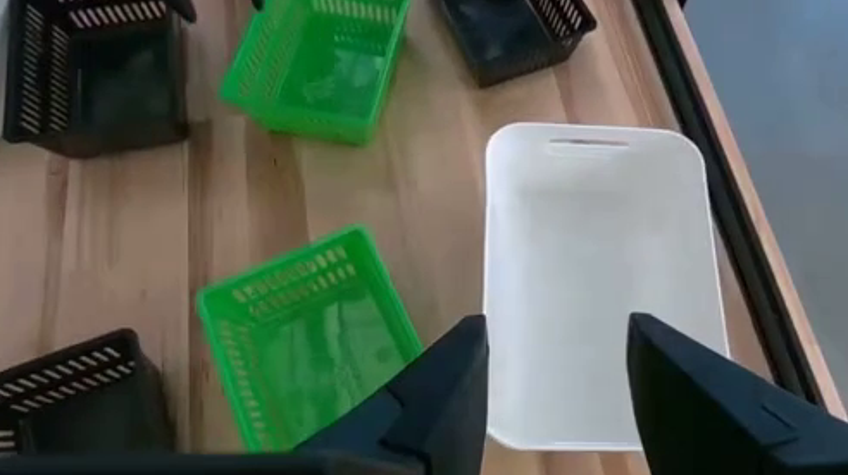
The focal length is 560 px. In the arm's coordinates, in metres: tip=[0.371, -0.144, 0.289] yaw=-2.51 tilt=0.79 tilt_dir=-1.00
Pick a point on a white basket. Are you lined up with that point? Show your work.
White basket: pixel (595, 276)
Where the gripper would land if lowered straight down: (495, 453)
Offset right in the picture ≈ 0.074 m
Offset up in the picture ≈ 0.126 m
Picture right, in the arm's axes = (cos(yaw), sin(yaw)) = (cos(-2.51), sin(-2.51)) = (-0.807, -0.590)
Picture up, in the arm's axes = (-sin(yaw), cos(yaw)) = (0.590, -0.807)
Move = offset right · picture right + offset up · picture up = 0.074 · (-0.807, -0.590) + 0.126 · (0.590, -0.807) = (0.015, -0.145) m
Target = tip + move = (0.371, -0.144) + (0.015, -0.145) = (0.386, -0.289) m
Distance to move = √(0.015² + (-0.145)²) = 0.146 m
Lined up (within 0.02 m)? 0.146 ≥ 0.02, so no
